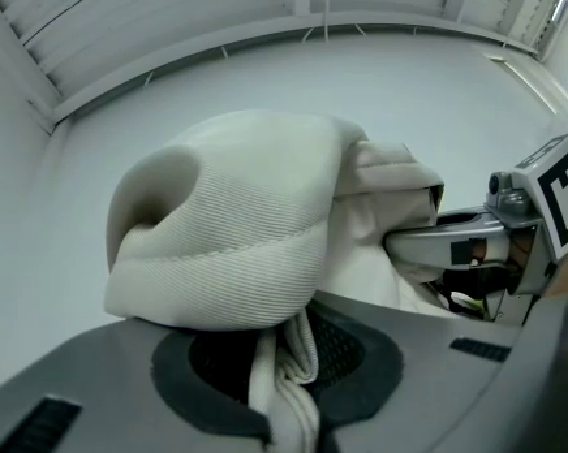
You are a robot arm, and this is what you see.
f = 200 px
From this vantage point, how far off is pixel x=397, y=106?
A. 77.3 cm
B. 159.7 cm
A. 77.3 cm
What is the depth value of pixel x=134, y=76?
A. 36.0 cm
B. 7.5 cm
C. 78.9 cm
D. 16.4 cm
C. 78.9 cm
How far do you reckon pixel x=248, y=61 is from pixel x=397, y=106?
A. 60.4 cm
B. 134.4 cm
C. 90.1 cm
C. 90.1 cm
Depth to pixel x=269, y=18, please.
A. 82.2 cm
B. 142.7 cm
A. 82.2 cm
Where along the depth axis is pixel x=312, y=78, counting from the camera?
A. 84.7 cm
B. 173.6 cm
A. 84.7 cm
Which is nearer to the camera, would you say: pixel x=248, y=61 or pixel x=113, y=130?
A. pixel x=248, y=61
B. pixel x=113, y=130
B. pixel x=113, y=130
